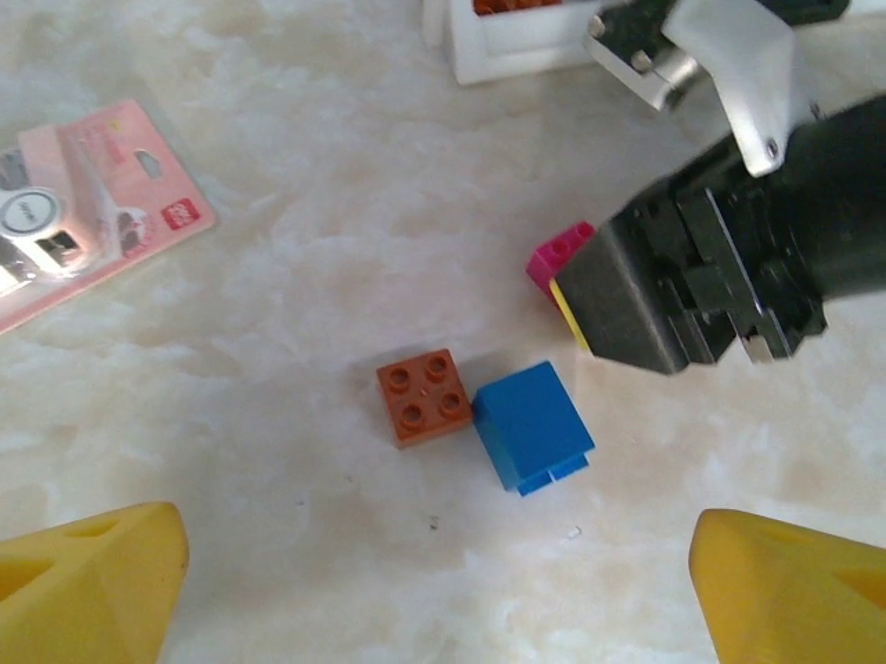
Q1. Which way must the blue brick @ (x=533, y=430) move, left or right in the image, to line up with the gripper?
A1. left

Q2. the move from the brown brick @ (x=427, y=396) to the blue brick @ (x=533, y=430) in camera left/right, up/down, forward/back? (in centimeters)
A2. right by 4.0 cm / down by 1.1 cm / back by 1.5 cm

